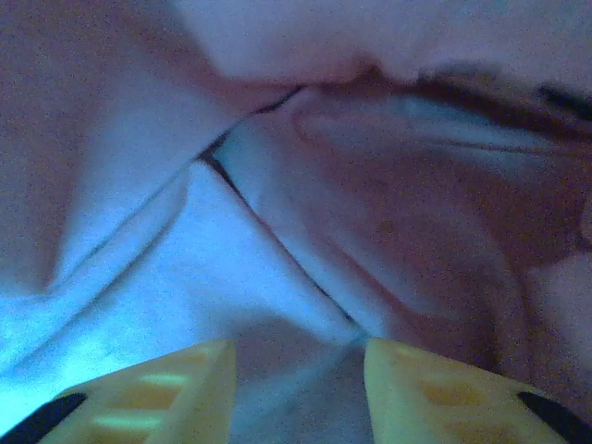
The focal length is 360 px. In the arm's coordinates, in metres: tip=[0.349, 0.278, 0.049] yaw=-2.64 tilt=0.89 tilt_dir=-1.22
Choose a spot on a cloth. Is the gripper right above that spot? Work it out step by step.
Cloth: at (356, 226)
Where the gripper would land: (285, 360)
Offset right in the image ≈ 0.028 m
Offset up in the image ≈ 0.051 m
Image right, in the arm's axes = (cos(yaw), sin(yaw)) = (cos(-2.64), sin(-2.64)) = (-0.877, -0.481)
Image up, in the arm's axes = (-sin(yaw), cos(yaw)) = (0.481, -0.877)
Move = offset right × image right + offset up × image up = 0.028 × (-0.877, -0.481) + 0.051 × (0.481, -0.877) = (0.000, -0.058) m
Target = tip + move = (0.349, 0.278) + (0.000, -0.058) = (0.349, 0.220) m
Distance to move = √(0.000² + (-0.058)²) = 0.058 m
Lined up (within 0.02 m)? 0.058 ≥ 0.02, so no
